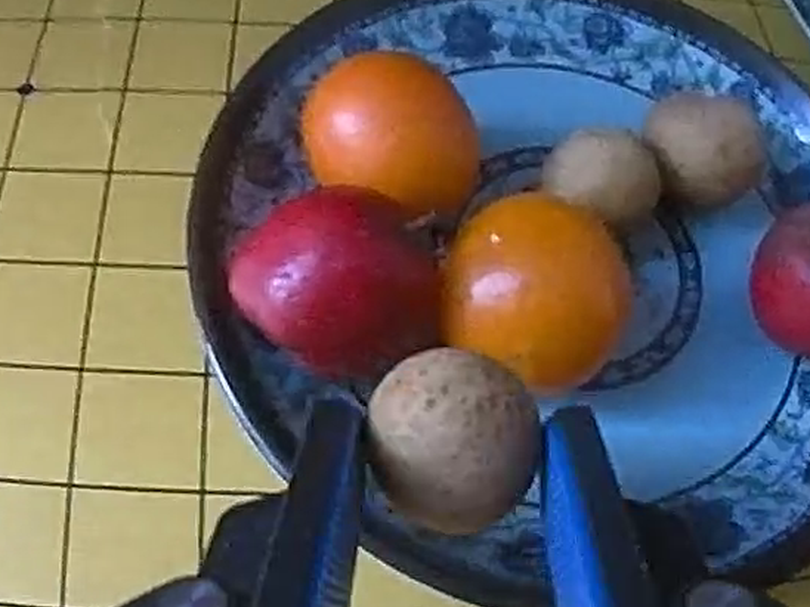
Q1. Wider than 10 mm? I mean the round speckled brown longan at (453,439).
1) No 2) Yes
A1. 2

